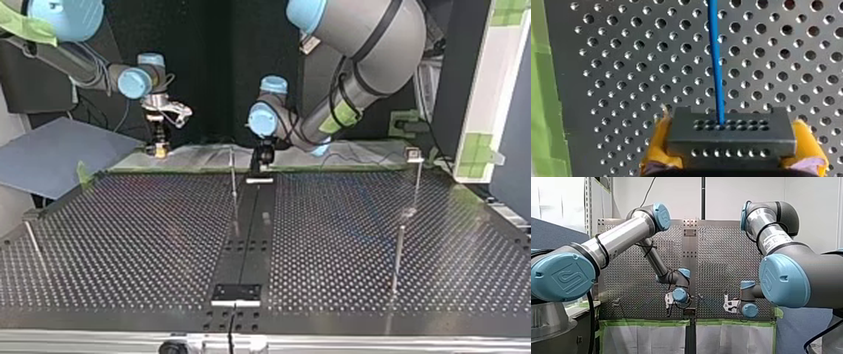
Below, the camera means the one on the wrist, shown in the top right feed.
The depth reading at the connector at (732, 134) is 11 centimeters.
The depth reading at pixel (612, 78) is 33 centimeters.
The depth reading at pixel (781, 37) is 27 centimeters.
